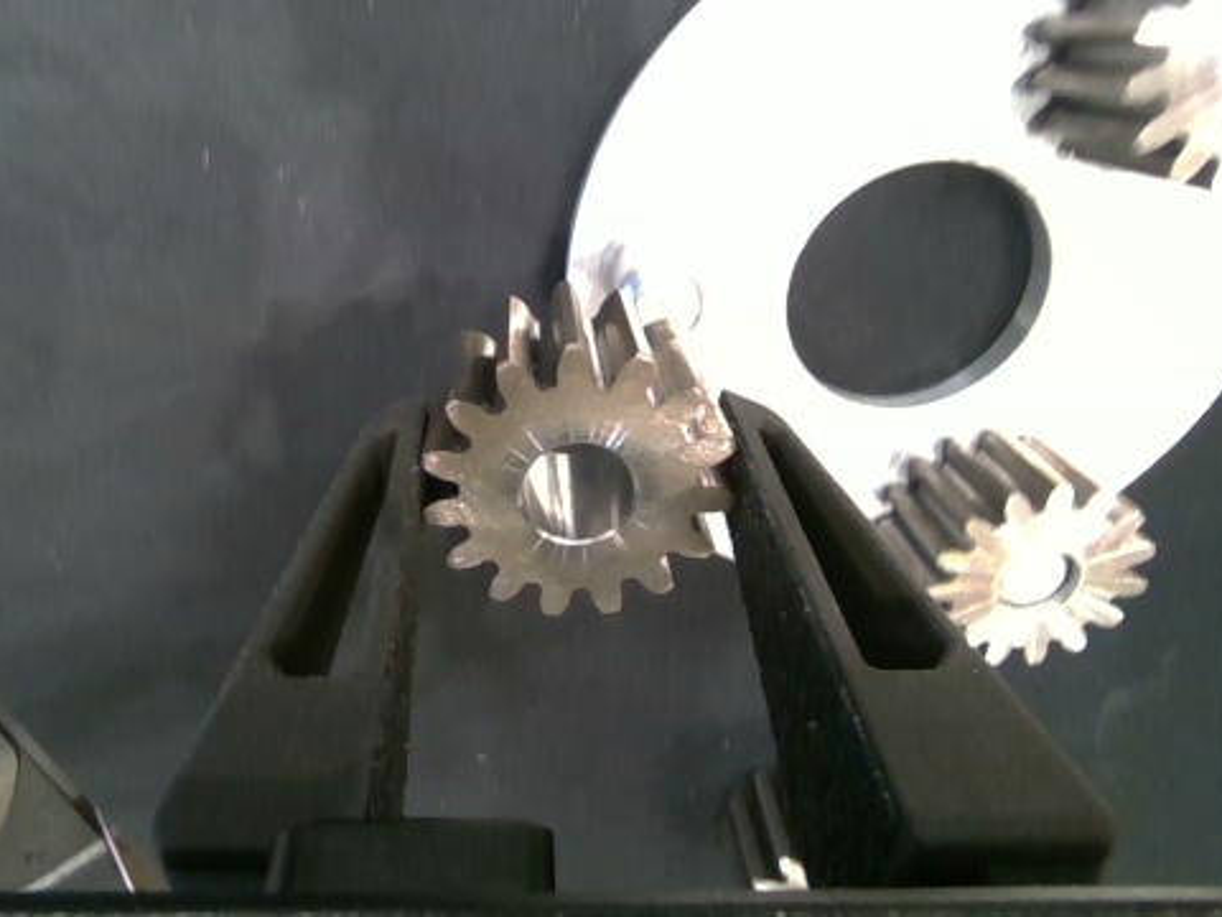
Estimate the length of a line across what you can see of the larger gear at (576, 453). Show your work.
Physical size ≈ 3.9 cm
Edges: (447, 407), (725, 507)
Apparent size = √((725 - 447)² + (507 - 407)²) = 295 px
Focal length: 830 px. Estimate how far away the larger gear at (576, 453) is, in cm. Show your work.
Distance = focal length × physical size / apparent size = 830 × 3.9 / 295 = 11.0 cm
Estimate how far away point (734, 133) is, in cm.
15.1
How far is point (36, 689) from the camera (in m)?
0.227
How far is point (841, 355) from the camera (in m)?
0.174
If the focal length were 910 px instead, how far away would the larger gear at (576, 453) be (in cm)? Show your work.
Distance = focal length × physical size / apparent size = 910 × 3.9 / 295 = 12.0 cm
